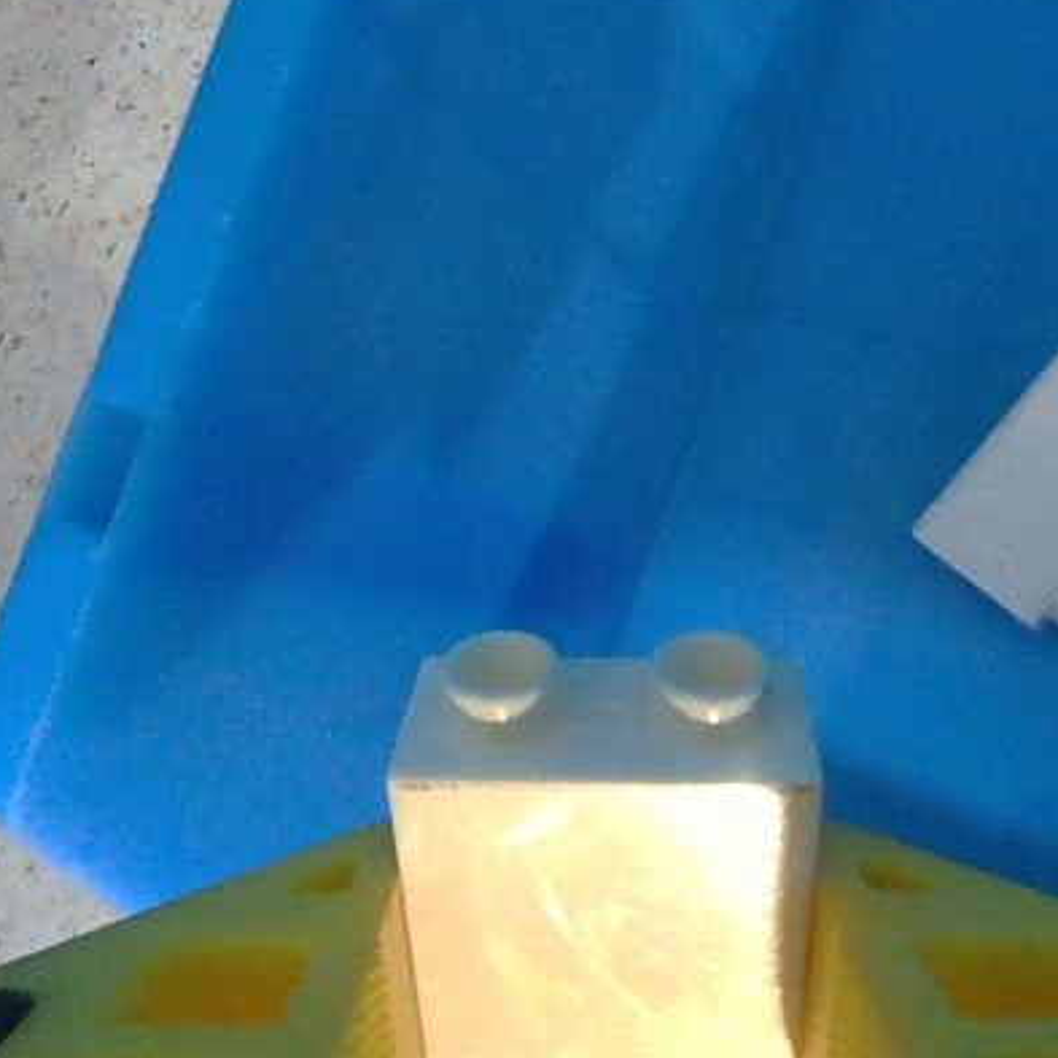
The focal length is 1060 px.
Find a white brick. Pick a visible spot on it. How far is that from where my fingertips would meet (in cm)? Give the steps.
Where the fingertips would meet: at (609, 881), depth ≈ 9.3 cm
White brick: at (604, 911), depth ≈ 7.9 cm
Ahead = object depth - fingertip depth = 7.9 - 9.3 = -1.4 cm
Right of the fingertips ≈ -0.1 cm
Down from the fingertips ≈ -0.3 cm
Distance = sqrt(ahead^2 + right^2 + down^2) = sqrt((-1.4)^2 + (-0.1)^2 + (-0.3)^2) = 1.4 cm
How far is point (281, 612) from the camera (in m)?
0.108
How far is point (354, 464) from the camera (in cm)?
11.1
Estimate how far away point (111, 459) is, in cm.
9.0
